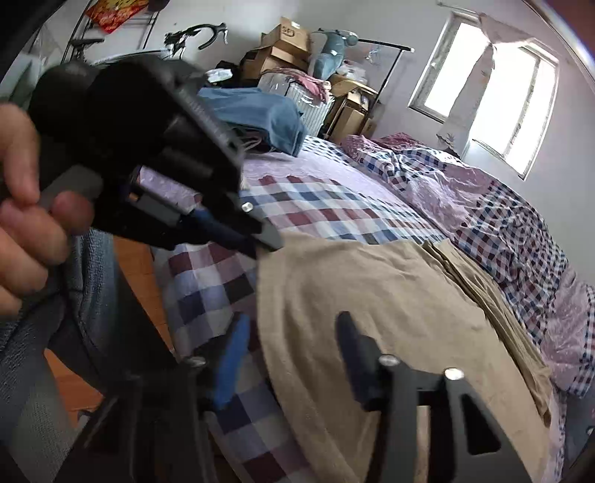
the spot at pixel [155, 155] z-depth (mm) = 88
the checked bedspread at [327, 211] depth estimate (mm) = 297
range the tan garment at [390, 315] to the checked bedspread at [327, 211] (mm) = 162
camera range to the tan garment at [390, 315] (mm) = 189
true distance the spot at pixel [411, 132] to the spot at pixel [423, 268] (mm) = 1470
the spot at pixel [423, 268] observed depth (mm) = 284
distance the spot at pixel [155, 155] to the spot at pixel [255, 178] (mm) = 241
